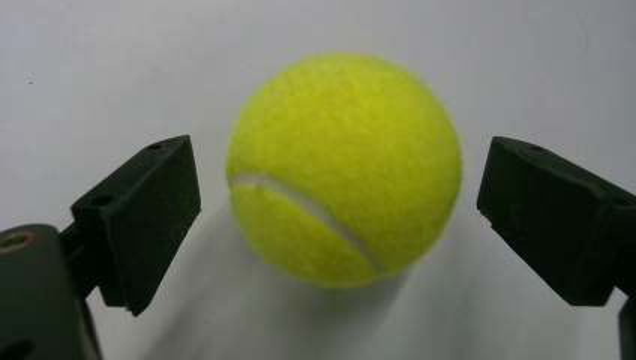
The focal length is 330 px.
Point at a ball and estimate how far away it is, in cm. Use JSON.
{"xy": [344, 170], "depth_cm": 6.8}
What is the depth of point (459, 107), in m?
0.154
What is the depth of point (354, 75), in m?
0.075
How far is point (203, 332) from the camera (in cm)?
10.8
